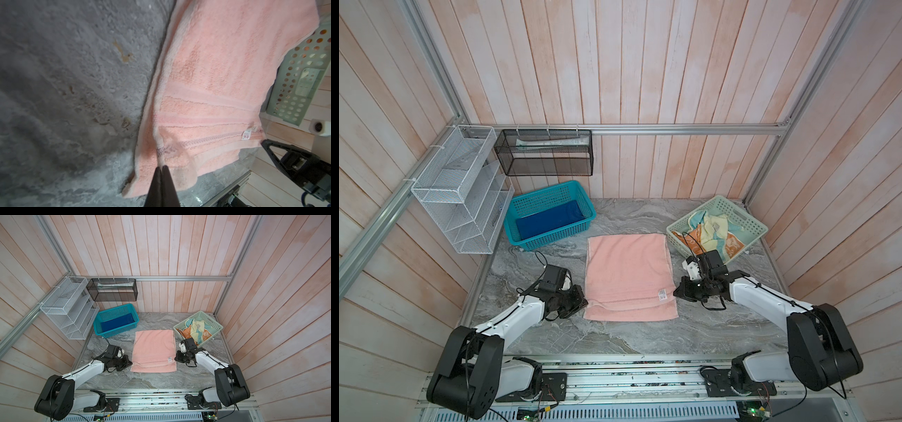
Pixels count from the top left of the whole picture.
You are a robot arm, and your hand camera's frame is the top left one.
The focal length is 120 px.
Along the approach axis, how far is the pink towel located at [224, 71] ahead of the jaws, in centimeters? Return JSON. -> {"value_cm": 7.4}
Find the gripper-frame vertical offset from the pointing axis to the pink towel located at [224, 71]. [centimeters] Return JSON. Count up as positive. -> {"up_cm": 6.1}
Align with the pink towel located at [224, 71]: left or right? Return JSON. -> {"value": "right"}
